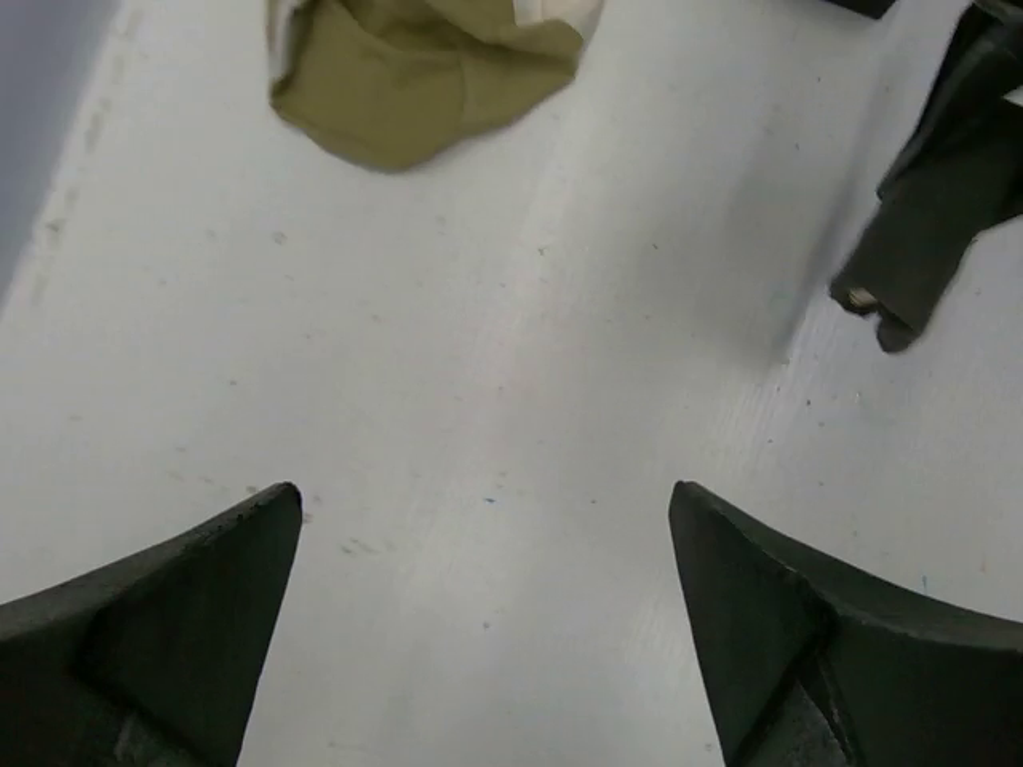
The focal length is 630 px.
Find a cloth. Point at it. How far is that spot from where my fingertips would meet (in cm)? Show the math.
Where the fingertips would meet: pixel (487, 491), depth ≈ 14.8 cm
Cloth: pixel (386, 80), depth ≈ 39.1 cm
Forward = object depth − fingertip depth = 39.1 − 14.8 = 24.3 cm
Right of the fingertips ≈ -7.8 cm
Down from the fingertips ≈ -21.9 cm
Straight-line distance = √(forward² + right² + down²) = √(24.3² + (-7.8)² + (-21.9)²) = 33.6 cm
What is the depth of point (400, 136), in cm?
39.1
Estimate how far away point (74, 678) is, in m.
0.070
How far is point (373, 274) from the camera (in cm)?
39.5
